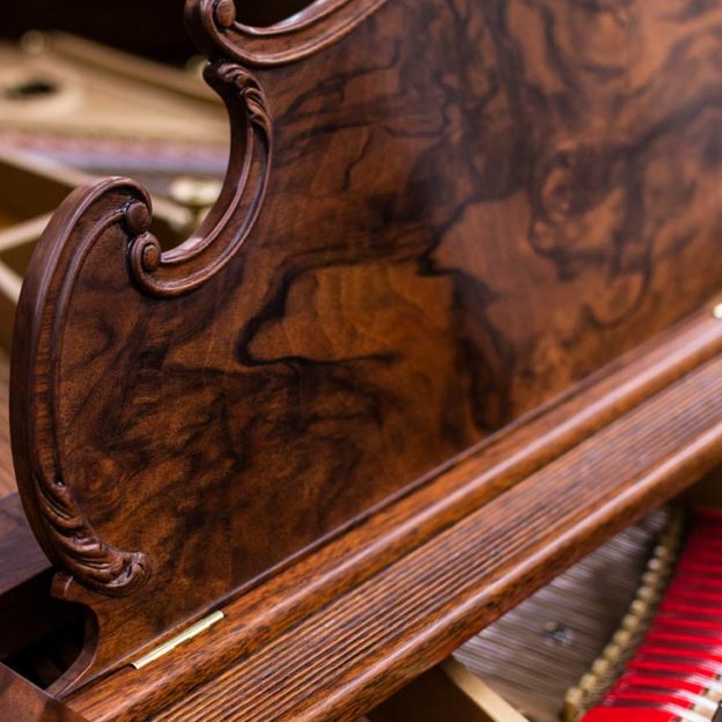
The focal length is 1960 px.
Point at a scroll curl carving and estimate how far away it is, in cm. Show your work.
Position in the image: (43, 406)
Edge pixels: (65, 573), (75, 192)
Apparent size = √((75 - 65)² + (573 - 192)²) = 381 px
Real size ≈ 14.5 cm
Distance from the camera = focal length × real size / apparent size = 1960 × 14.5 / 381 = 74.6 cm
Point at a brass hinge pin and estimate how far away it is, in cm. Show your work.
Position in the image: (178, 639)
Edge pixels: (132, 667), (223, 613)
Apparent size = √((223 - 132)² + (667 - 613)²) = 106 px
Real size ≈ 4.3 cm
Distance from the camera = focal length × real size / apparent size = 1960 × 4.3 / 106 = 79.5 cm
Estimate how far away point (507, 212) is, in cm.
92.1
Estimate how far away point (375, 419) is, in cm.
87.1
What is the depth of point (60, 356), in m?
0.744
